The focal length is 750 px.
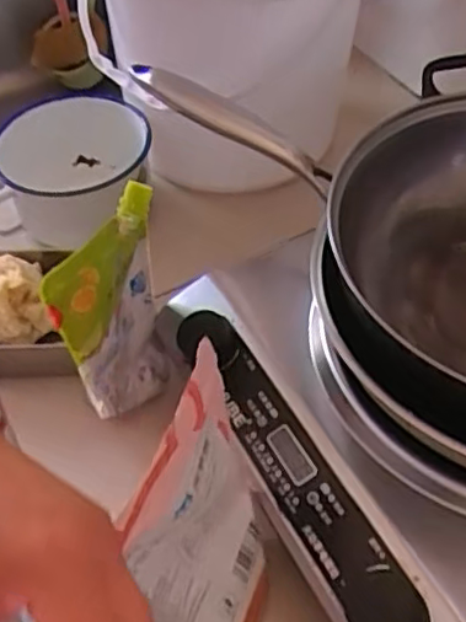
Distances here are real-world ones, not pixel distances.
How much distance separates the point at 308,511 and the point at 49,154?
1.605 ft

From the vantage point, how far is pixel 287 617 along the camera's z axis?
1.701 feet

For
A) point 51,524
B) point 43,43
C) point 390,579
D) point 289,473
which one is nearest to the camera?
point 51,524

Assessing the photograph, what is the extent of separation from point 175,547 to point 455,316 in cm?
25.8

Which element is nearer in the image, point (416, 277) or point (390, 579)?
point (390, 579)

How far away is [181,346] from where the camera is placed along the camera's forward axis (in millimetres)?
568

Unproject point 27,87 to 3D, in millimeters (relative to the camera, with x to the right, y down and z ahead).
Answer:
(-293, -318, 1063)

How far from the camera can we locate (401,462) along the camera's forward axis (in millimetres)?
480

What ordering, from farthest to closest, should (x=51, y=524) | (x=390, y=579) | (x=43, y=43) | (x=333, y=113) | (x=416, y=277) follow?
(x=43, y=43) → (x=333, y=113) → (x=416, y=277) → (x=390, y=579) → (x=51, y=524)

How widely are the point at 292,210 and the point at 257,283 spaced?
121 millimetres

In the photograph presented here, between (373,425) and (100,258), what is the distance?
0.20m

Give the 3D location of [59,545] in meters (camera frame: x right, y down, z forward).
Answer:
(-0.054, 0.073, 0.237)

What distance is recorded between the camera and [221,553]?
45.4cm

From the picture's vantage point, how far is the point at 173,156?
75.9 centimetres

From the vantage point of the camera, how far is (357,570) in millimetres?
451

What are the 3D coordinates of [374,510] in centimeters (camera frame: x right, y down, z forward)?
(8.7, 12.3, 46.8)

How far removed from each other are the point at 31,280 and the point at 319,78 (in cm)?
30.4

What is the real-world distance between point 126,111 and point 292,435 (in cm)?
37.2

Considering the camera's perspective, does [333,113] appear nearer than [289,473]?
No

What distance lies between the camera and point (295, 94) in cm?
66.0

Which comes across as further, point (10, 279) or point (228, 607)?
point (10, 279)

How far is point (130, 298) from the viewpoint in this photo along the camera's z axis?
0.56 metres

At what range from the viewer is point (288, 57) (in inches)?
24.51
